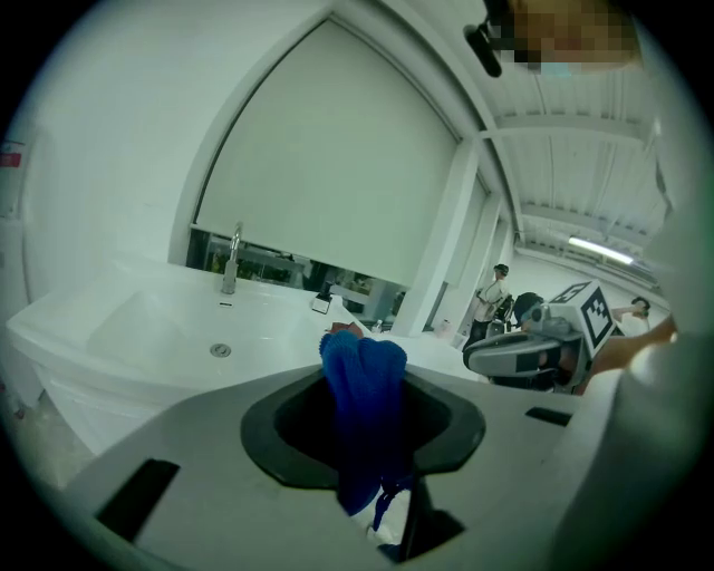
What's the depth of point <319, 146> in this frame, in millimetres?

728 millimetres.

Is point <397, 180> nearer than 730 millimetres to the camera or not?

No.

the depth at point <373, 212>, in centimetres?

102.0 centimetres.

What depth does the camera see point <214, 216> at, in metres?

0.597 metres.

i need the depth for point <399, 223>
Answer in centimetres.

116.1 centimetres.

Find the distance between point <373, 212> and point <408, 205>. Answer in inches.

13.1 inches.

